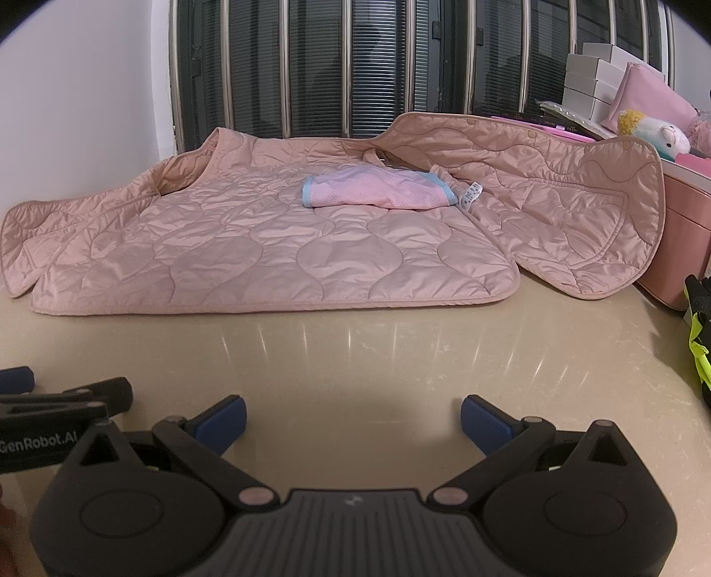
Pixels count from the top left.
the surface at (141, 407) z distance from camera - 15.3 cm
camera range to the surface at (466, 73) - 53.2 cm
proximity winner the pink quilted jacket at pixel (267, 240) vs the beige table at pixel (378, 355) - the beige table
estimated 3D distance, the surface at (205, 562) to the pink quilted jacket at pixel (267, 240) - 29.6 cm
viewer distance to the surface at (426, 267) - 25.8 cm
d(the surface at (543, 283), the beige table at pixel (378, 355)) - 17.6 cm
